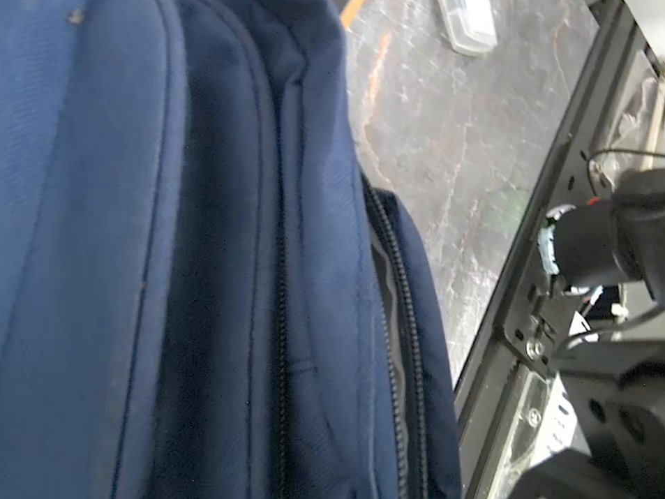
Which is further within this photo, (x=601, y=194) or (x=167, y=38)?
(x=601, y=194)

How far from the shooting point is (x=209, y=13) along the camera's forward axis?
0.17 metres

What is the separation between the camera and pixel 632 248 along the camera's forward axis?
0.961 feet

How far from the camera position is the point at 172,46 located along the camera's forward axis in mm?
146

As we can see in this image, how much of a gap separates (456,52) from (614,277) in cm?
20.0

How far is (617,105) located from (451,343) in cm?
32.4

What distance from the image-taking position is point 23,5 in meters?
0.14

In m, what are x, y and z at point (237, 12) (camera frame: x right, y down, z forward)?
(-0.031, -0.075, 0.171)

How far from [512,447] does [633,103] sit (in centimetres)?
37.3

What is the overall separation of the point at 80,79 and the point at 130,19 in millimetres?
21

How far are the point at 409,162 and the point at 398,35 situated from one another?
0.09 m

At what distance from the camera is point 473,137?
35.8 cm

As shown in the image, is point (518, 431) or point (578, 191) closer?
point (518, 431)

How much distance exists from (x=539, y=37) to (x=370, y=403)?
0.42 meters

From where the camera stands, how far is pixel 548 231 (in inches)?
14.05

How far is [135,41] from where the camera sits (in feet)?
0.47

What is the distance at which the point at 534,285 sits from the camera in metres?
0.35

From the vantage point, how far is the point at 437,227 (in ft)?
1.07

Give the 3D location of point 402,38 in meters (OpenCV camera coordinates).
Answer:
(0.052, -0.139, 0.338)

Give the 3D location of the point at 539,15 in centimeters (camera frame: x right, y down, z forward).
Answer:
(19.3, -20.1, 42.2)

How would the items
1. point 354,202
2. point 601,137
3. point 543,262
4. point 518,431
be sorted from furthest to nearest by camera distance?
point 601,137 → point 543,262 → point 518,431 → point 354,202

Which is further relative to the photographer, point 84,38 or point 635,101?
point 635,101

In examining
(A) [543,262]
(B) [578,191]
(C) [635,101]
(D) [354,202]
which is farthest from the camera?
(C) [635,101]
